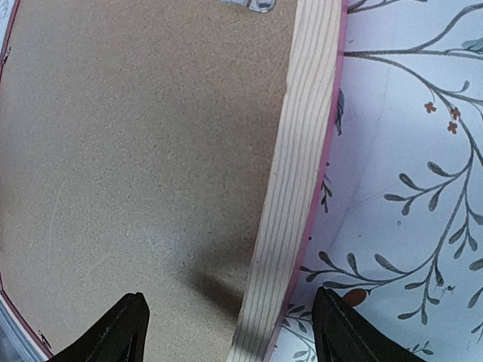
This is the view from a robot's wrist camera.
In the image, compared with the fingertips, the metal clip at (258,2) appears higher.
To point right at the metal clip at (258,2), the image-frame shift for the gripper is up.
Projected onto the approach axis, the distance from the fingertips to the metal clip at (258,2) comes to 5 cm.
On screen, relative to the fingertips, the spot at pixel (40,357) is lower.
